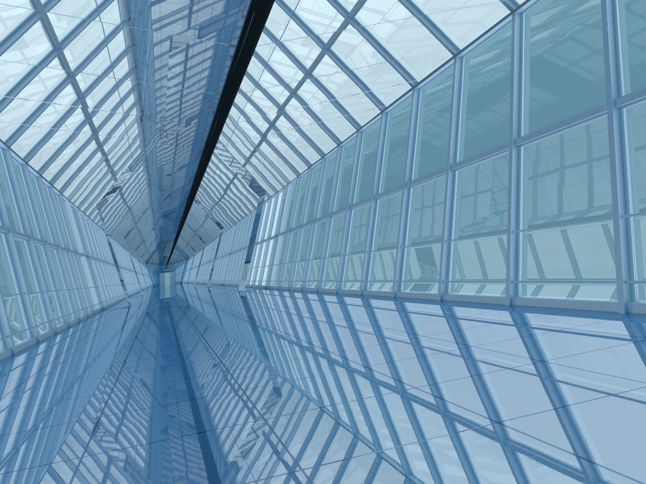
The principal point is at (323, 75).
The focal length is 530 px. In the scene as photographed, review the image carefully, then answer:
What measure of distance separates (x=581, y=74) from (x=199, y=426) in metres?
53.4

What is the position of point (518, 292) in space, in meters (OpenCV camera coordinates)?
(2.67, 2.96, 7.30)

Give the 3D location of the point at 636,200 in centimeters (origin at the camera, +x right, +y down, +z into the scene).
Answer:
(2733, 1092, 4661)

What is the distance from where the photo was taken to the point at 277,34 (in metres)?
6.73

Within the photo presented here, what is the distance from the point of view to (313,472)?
7.59ft

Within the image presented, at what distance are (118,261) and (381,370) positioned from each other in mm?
42818

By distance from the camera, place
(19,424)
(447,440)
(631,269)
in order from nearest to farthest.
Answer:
(447,440), (19,424), (631,269)

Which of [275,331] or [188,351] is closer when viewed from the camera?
[188,351]

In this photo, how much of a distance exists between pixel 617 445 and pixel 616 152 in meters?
4.48

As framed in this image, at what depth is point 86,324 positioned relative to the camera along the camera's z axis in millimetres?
14290

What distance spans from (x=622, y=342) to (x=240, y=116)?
7.27 m

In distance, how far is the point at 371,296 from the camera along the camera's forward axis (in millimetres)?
11748

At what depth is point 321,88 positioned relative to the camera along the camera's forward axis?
10005 mm

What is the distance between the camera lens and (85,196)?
20.9m

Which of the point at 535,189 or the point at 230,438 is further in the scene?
the point at 535,189

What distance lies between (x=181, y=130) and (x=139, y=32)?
14.7 ft

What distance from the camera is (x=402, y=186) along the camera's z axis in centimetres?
1198

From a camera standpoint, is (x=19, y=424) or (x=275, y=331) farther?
(x=275, y=331)

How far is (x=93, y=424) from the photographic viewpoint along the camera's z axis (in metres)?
3.61

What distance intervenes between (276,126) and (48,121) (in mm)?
4688

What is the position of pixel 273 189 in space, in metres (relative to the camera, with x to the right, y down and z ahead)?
(-2.36, 5.42, 25.43)

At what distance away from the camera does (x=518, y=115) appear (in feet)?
27.5

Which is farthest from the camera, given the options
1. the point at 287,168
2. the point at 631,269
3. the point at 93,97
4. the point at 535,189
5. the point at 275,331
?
the point at 535,189
